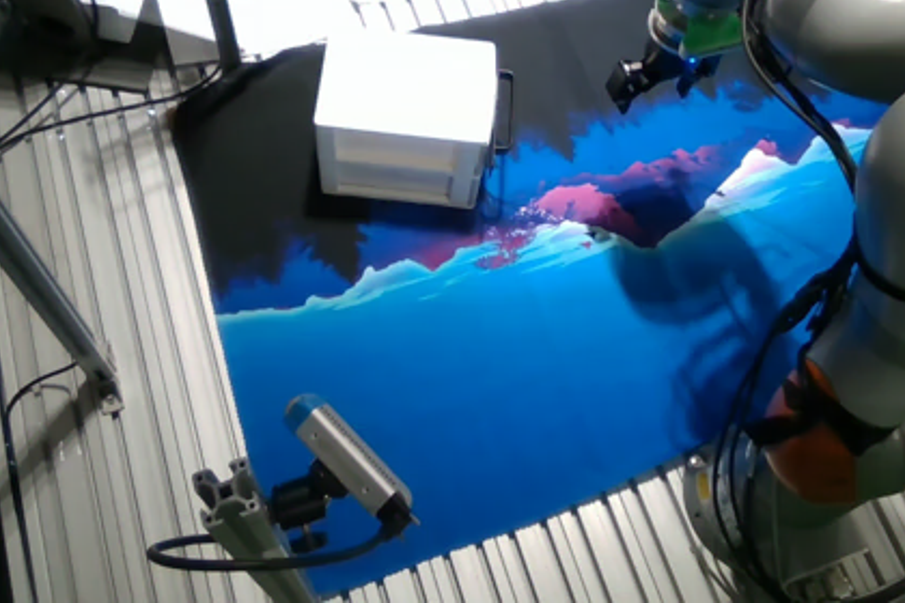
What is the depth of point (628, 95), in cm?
128.2
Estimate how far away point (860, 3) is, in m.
0.828
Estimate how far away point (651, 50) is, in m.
1.220
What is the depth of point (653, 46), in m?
1.211
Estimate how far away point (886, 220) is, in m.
0.753
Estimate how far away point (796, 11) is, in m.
0.870
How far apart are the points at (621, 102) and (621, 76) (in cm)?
6.3
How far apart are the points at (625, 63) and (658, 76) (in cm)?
4.9
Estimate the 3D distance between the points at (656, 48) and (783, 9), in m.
0.332
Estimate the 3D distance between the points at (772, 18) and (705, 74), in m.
0.409
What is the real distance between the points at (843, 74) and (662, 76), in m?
0.413
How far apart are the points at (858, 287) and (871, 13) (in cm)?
24.4
